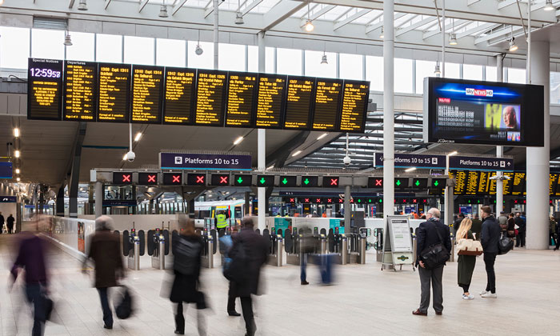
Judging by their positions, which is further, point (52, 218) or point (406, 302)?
point (52, 218)

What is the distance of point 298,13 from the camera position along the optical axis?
25797 mm

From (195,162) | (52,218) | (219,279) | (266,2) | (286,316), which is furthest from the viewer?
(52,218)

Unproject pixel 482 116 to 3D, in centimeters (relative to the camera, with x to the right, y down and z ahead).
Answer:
(485, -124, 1588)

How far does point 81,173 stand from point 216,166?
24.1 m

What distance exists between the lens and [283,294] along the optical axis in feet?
40.1

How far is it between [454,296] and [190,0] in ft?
52.6

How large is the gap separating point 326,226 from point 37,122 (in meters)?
12.9

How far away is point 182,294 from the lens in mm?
7605

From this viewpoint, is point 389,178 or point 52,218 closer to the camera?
point 389,178

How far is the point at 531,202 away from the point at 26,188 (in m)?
60.7

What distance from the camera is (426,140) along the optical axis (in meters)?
15.2

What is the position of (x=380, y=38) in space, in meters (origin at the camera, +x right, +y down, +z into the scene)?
(4.00, -5.18, 26.44)

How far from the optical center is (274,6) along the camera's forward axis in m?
24.0

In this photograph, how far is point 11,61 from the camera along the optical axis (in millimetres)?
27047

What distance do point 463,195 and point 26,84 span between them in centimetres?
2205

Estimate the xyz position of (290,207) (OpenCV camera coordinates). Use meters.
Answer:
(0.77, 3.04, 50.88)

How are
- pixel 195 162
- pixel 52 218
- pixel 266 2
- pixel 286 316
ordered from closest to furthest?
pixel 286 316 < pixel 195 162 < pixel 266 2 < pixel 52 218

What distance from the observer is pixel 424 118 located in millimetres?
15406

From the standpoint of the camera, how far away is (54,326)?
8.82 m

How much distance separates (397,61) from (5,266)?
2137 cm

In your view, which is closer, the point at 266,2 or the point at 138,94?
the point at 138,94

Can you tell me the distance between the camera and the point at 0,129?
91.8 feet
